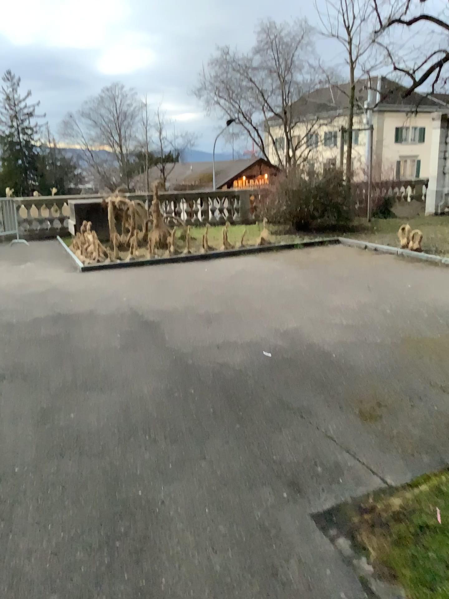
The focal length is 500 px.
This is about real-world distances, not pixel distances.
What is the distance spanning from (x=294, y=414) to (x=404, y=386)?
0.88 meters

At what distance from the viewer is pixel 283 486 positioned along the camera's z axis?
2.41m

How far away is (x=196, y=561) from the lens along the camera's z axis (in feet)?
6.36

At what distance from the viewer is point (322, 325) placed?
16.0 feet

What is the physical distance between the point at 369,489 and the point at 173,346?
2387mm

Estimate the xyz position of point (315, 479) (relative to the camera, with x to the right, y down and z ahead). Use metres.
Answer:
(0.46, 0.92, 2.46)

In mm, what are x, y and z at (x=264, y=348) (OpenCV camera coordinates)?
(352, 481, 4297)

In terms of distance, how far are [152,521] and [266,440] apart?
0.87 m

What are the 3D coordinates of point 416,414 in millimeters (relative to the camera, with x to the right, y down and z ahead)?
(1181, 743, 3049)

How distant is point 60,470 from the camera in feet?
8.40

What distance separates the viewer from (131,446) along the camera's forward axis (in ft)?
9.08

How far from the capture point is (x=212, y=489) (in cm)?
239

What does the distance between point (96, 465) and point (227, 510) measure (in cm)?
77

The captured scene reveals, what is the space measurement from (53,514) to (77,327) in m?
2.93

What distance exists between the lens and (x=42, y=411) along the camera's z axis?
3.21 metres

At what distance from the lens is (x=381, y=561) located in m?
1.93

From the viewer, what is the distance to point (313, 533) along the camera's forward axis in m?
2.10

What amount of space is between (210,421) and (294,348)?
144 cm
